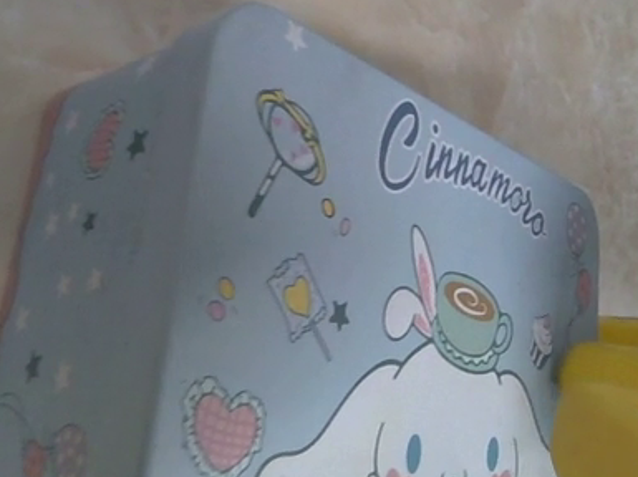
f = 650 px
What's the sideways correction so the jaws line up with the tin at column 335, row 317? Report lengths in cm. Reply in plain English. Roughly 2.1 cm right for the tin at column 335, row 317.
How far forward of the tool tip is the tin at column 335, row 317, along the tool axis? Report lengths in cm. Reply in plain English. 3.5 cm or so.
